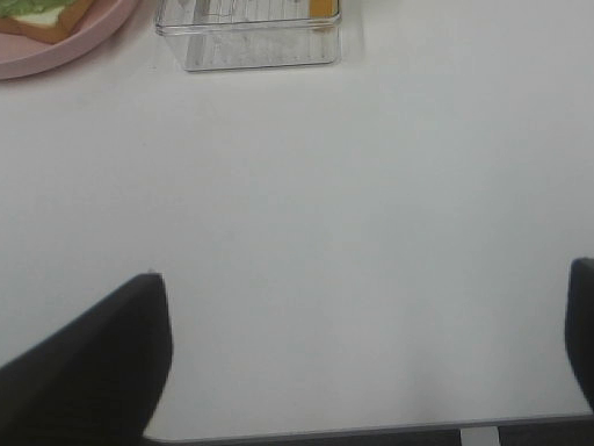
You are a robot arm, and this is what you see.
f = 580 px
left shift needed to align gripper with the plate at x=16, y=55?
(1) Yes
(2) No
(1)
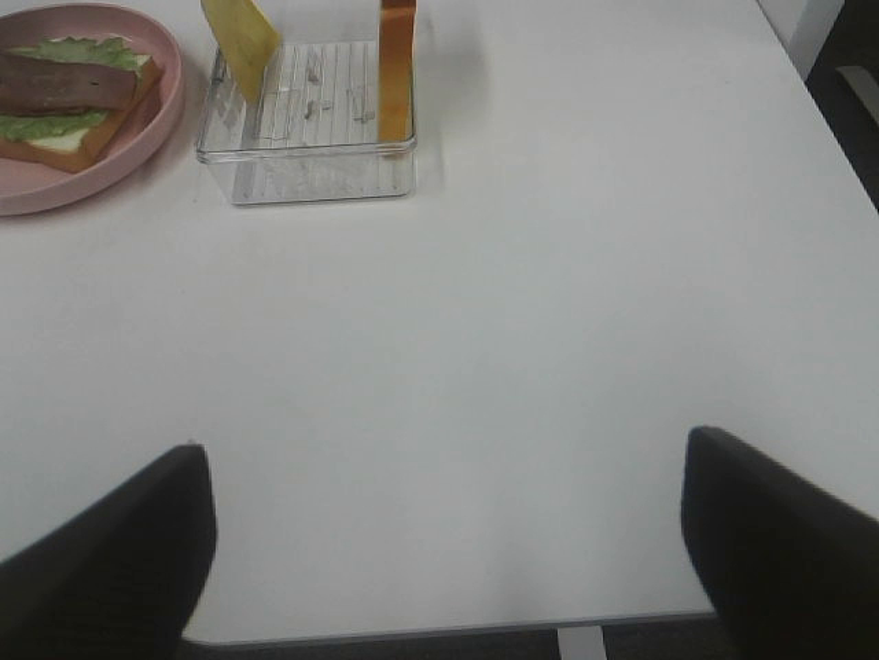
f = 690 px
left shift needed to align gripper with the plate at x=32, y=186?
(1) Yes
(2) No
(1)
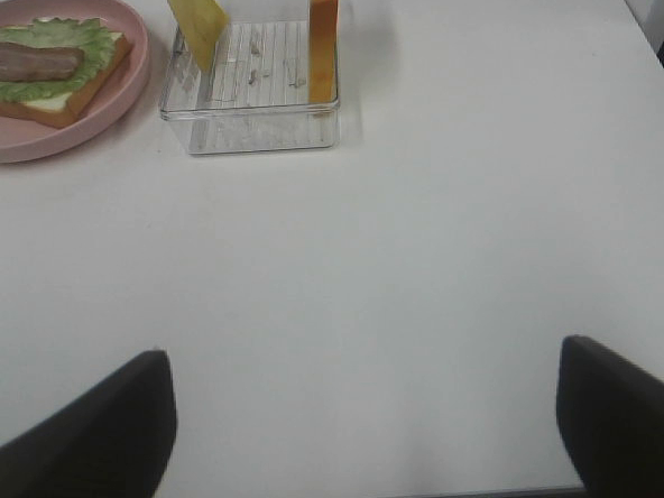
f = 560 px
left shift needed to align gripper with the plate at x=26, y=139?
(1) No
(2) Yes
(2)
